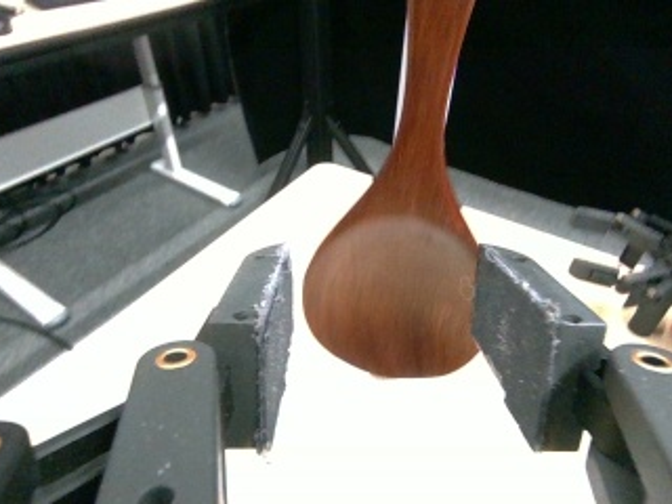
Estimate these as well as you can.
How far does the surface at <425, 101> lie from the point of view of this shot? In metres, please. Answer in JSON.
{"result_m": 0.13}
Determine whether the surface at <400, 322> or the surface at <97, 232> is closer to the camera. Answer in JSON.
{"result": "surface at <400, 322>"}
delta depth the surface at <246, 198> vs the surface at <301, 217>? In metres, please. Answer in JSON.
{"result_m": 1.31}
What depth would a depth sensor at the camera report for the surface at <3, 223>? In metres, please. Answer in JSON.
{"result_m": 1.81}
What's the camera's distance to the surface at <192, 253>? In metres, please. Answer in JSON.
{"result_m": 1.69}
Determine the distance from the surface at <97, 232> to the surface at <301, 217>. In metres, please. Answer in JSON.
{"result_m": 1.43}
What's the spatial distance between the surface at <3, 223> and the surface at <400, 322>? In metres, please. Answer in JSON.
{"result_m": 2.12}
